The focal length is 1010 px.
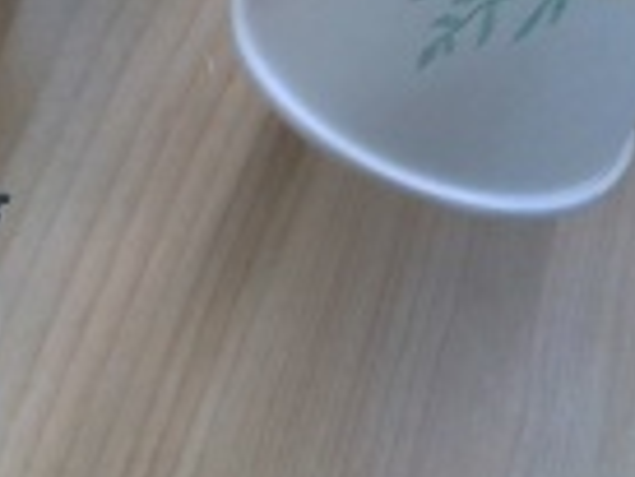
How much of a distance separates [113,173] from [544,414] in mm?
106

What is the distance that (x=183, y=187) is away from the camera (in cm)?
21.2

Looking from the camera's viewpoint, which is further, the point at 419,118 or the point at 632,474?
the point at 632,474

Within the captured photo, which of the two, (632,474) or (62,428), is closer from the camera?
(62,428)

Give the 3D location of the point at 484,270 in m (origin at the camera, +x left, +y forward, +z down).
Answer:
(-0.037, 0.231, 0.007)

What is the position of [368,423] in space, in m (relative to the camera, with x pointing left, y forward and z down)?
(-0.010, 0.207, 0.037)

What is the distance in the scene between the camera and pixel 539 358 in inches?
8.95

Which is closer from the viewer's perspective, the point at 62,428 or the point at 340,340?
the point at 62,428

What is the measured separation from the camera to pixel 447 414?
0.703ft

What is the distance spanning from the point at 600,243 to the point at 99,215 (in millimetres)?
120

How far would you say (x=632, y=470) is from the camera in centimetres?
22.5

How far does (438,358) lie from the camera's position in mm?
218

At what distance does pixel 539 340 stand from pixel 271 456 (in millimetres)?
69

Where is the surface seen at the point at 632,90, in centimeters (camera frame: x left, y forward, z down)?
(-4.4, 14.1, -2.1)

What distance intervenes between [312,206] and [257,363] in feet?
0.127

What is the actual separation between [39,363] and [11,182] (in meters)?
0.037

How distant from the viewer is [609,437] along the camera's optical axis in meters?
0.226

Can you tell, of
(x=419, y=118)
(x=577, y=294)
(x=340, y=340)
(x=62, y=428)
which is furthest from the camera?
(x=577, y=294)

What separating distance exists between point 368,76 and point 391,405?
0.092 metres

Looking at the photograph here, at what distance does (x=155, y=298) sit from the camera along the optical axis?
0.201m

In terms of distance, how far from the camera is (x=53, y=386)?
7.40 inches

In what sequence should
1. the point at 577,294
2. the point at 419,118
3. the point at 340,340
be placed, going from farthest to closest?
the point at 577,294 → the point at 340,340 → the point at 419,118

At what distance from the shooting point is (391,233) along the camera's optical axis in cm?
22.6
